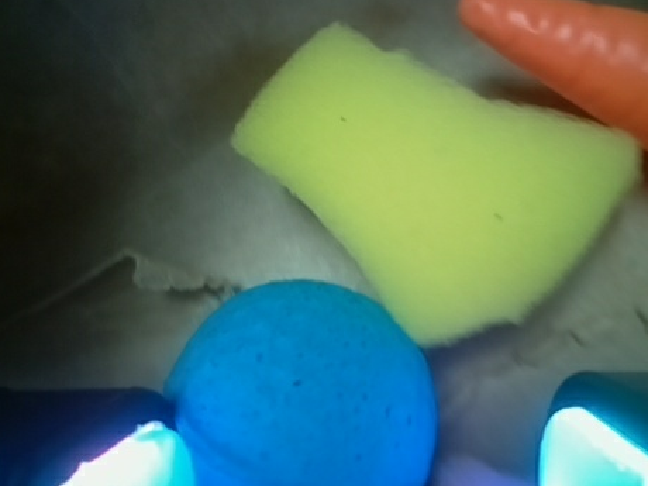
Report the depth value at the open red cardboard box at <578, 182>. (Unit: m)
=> I'd need a view that shows the open red cardboard box, and this one doesn't.
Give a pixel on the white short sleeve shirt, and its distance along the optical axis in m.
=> I can't tell, because I don't see any white short sleeve shirt.
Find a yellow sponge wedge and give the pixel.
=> <437, 203>
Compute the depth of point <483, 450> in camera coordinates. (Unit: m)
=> 0.087 metres from the camera.
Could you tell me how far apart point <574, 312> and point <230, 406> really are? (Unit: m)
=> My estimate is 0.068 metres.
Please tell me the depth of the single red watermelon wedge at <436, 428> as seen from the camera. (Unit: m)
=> I don't see a single red watermelon wedge.
